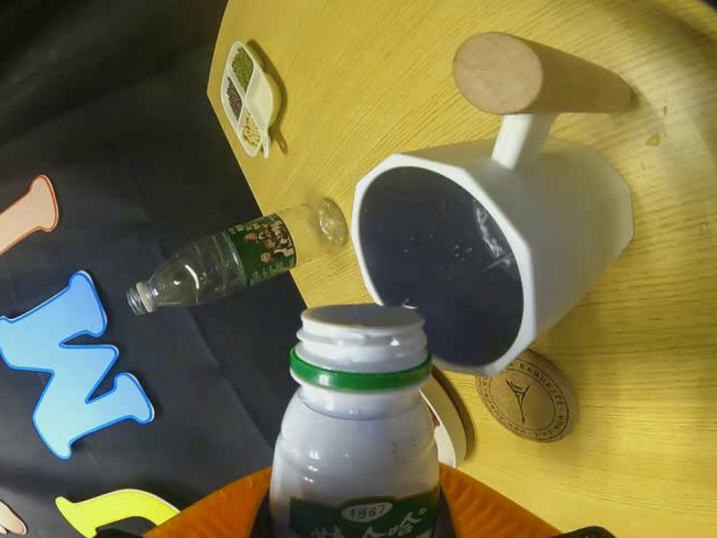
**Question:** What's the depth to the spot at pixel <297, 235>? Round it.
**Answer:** 32 cm.

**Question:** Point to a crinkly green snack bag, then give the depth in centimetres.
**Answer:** Crinkly green snack bag not visible.

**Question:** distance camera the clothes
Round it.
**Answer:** Not found.

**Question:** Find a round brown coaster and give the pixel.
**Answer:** <528, 398>

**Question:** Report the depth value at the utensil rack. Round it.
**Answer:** Utensil rack not found.

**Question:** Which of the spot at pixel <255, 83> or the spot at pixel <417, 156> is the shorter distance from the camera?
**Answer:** The spot at pixel <417, 156>.

